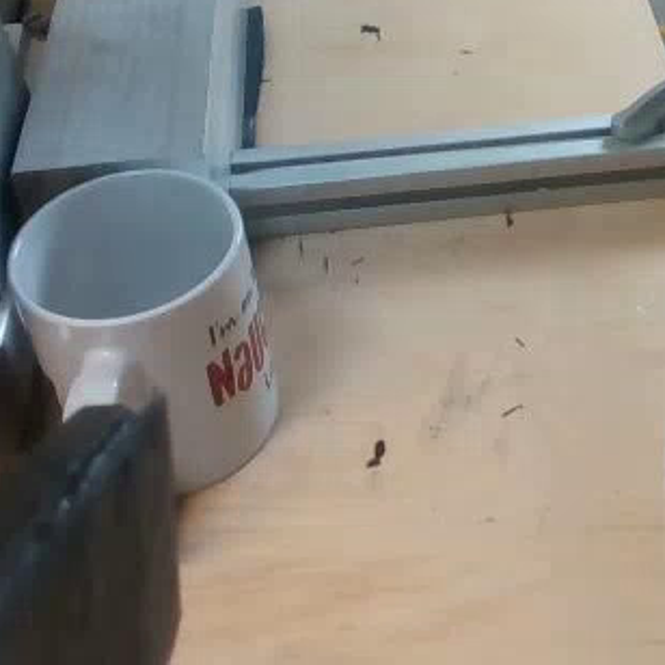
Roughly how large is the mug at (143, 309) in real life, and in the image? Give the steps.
Physical size ≈ 12.0 cm
Opposite edges: (99, 177), (202, 484)
Size in pixels = √((202 − 99)² + (484 − 177)²) = 324 px
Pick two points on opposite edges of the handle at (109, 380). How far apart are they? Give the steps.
Physical size ≈ 2.3 cm
Opposite edges: (70, 385), (143, 376)
Size in pixels = √((143 − 70)² + (385 − 376)²) = 74 px
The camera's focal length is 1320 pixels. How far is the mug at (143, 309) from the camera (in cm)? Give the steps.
Depth = focal length × physical size ÷ size in pixels = 1320 × 12.0 ÷ 324 = 48.9 cm
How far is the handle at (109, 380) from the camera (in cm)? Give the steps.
Depth = focal length × physical size ÷ size in pixels = 1320 × 2.3 ÷ 74 = 41.0 cm
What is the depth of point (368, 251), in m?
0.594
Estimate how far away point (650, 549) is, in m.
0.465
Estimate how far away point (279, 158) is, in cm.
60.1
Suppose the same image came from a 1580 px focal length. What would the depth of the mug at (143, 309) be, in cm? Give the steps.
Depth = focal length × physical size ÷ size in pixels = 1580 × 12.0 ÷ 324 = 58.5 cm
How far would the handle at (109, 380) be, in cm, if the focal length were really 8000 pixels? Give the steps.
Depth = focal length × physical size ÷ size in pixels = 8000 × 2.3 ÷ 74 = 248.6 cm
